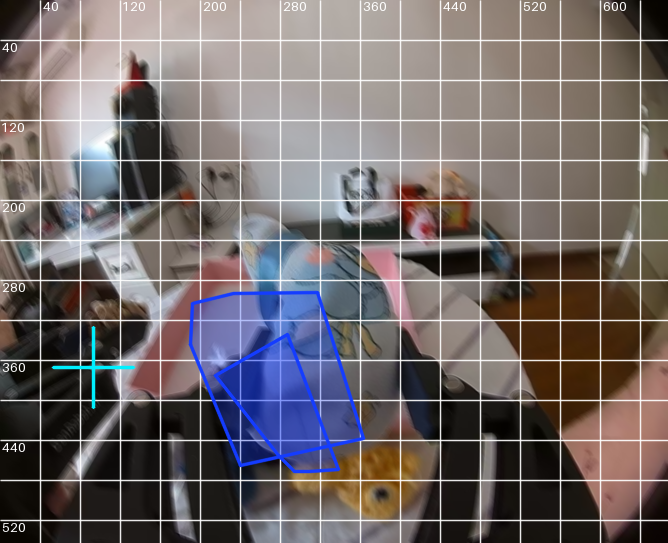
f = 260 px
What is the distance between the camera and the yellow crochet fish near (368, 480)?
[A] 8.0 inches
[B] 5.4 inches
[B]
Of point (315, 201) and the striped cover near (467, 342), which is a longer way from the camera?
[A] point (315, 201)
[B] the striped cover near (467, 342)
[A]
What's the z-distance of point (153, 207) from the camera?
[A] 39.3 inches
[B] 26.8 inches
[A]
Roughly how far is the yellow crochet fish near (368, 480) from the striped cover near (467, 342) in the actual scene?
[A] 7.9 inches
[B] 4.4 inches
[A]
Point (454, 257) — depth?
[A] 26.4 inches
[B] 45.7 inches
[B]
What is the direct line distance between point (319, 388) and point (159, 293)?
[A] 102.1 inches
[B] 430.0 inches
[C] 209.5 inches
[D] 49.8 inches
[D]
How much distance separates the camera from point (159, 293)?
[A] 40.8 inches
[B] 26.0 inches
[A]
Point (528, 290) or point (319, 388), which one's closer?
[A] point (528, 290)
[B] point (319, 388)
[B]
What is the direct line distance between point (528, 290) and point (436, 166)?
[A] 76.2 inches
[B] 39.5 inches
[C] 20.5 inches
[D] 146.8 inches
[B]
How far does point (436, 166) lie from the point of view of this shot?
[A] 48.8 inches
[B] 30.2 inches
[A]
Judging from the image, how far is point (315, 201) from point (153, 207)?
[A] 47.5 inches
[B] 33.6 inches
[B]
